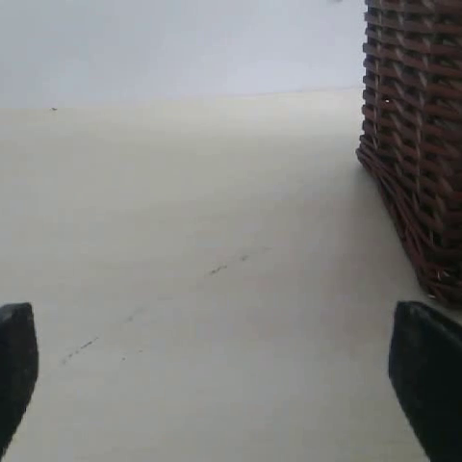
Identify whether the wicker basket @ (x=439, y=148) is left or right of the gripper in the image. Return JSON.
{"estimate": "right"}
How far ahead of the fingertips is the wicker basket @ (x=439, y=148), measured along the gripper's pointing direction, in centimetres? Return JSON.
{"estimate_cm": 20.2}
